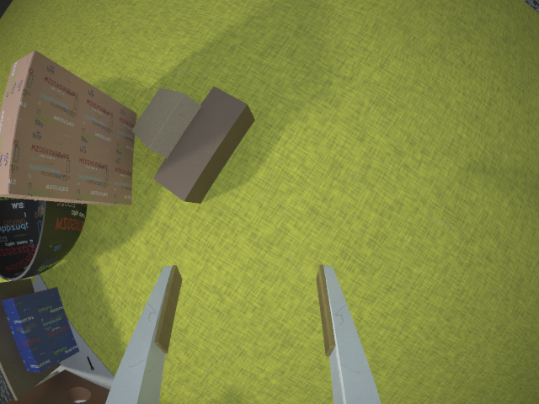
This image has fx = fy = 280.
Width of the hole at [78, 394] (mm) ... 34 millimetres
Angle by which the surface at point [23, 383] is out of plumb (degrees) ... 20°
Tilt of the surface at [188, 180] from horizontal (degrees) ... 0°
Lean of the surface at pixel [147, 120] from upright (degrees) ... 55°
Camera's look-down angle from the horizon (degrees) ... 83°
